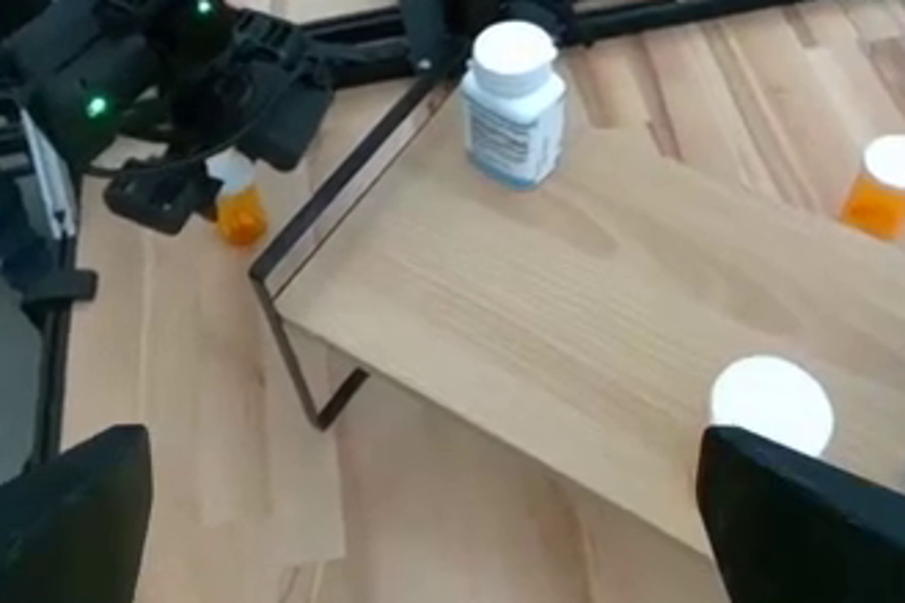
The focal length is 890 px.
Q1. From the camera's view, which side of the white bottle located at (513, 89) faces away from the orange-bodied bottle located at (243, 227), right or left, so a sideways reach there won't hit the orange-bodied bottle located at (243, 227)?
A1. Right.

Q2. Nudging the orange-bodied bottle located at (243, 227) so it sits further from the image's vertical centre line means moving it which way, right or left?
A2. Left.

Q3. Suppose someone stood far beyond both objects, looking straight back toward the camera. Which would be nearer to them, the orange-bodied bottle located at (243, 227) or the white bottle located at (513, 89)?
A3. The orange-bodied bottle.

